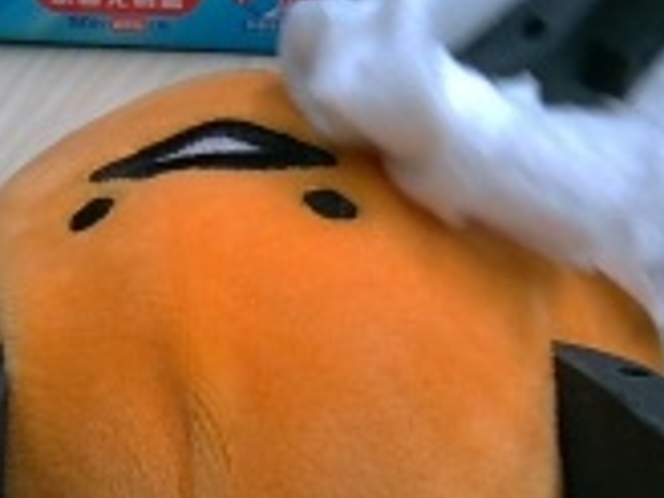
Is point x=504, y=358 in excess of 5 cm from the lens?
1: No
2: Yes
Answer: 2: Yes
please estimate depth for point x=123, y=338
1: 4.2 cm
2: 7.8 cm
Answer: 2: 7.8 cm
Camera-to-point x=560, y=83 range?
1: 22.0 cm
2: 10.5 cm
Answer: 2: 10.5 cm
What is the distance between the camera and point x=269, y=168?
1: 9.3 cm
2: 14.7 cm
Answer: 1: 9.3 cm
